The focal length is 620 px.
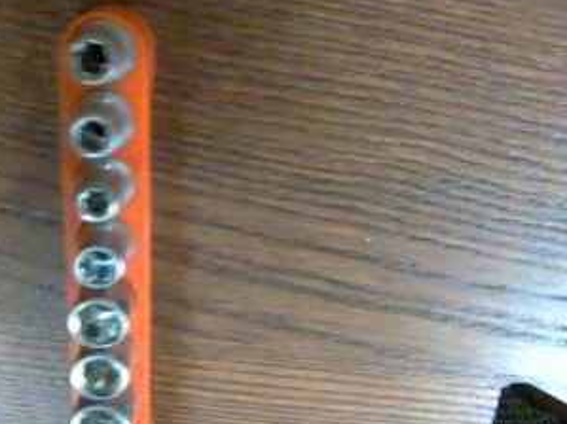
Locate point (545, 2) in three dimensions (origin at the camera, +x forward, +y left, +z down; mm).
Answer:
(121, -48, -39)

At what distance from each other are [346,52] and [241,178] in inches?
1.29

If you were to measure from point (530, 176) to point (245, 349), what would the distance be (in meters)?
0.072

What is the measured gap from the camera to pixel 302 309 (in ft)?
0.467

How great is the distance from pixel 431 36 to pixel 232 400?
0.094 m

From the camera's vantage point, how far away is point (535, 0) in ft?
0.395

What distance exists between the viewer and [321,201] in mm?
133

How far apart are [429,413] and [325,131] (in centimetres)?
7.6

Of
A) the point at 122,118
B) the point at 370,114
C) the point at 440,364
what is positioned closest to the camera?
the point at 122,118

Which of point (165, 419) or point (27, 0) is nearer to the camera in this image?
point (27, 0)

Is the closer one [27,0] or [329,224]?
[27,0]

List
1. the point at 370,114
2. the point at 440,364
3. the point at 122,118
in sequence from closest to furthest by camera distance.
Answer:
the point at 122,118, the point at 370,114, the point at 440,364

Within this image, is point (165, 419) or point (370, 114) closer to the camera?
point (370, 114)

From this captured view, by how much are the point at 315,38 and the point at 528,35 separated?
4.0 centimetres

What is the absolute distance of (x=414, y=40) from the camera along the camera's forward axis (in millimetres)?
121

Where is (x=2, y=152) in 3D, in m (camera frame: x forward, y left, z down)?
(0.124, 0.059, -0.013)

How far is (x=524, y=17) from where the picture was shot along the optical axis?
12.1 centimetres

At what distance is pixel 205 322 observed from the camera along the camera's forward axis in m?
0.142

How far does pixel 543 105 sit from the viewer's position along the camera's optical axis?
128mm

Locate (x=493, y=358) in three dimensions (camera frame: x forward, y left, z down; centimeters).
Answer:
(15.0, -4.8, 3.4)

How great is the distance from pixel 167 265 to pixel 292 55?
2.08 inches

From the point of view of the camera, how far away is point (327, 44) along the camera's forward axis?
0.120 metres

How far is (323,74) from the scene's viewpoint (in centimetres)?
12.2
